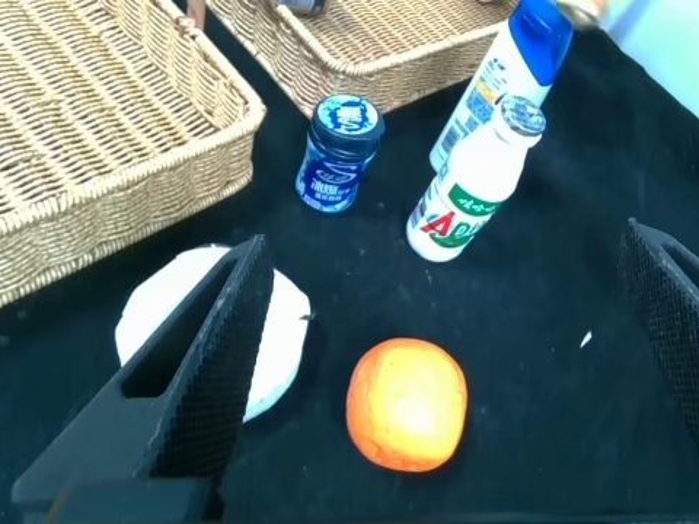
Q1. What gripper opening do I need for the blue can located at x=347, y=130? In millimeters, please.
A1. 44 millimeters

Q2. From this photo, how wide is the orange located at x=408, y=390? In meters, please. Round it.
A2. 0.07 meters

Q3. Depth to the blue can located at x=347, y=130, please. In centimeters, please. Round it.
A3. 31 centimeters

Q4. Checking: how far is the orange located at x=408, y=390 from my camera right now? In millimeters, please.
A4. 253 millimeters

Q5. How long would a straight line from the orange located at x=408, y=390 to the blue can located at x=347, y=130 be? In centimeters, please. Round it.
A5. 17 centimeters

